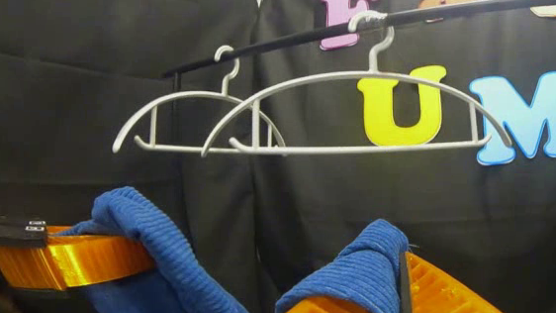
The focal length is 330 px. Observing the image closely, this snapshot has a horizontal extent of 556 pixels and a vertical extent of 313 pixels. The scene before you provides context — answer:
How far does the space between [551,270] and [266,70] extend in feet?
4.523

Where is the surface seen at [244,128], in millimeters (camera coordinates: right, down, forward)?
(-140, -127, 1323)

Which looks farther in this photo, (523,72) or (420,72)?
(420,72)

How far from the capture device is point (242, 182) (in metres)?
1.246

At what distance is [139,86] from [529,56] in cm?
128.7

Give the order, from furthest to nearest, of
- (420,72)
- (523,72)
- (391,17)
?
1. (420,72)
2. (523,72)
3. (391,17)

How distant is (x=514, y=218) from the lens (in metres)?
0.716

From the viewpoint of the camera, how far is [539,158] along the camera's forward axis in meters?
0.683

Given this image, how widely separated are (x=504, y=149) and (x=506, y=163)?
51 mm

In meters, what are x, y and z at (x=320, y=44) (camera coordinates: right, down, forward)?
(0.156, -0.522, 1.237)

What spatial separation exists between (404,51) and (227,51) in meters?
0.768

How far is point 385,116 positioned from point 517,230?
60.8 centimetres

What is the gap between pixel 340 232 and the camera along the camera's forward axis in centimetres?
102.7

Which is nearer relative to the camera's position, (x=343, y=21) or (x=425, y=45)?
(x=425, y=45)

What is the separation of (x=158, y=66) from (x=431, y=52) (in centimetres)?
96.7

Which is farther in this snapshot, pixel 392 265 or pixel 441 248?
pixel 441 248

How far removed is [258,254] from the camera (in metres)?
1.232

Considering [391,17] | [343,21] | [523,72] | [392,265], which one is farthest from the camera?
[343,21]

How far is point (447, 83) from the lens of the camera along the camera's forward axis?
2.936ft

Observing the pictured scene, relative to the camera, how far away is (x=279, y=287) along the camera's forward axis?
1136mm

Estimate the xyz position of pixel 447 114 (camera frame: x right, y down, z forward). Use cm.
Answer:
(53.8, -14.6, 90.6)

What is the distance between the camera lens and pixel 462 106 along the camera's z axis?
0.883 metres

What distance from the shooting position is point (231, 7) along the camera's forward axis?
132.5 centimetres
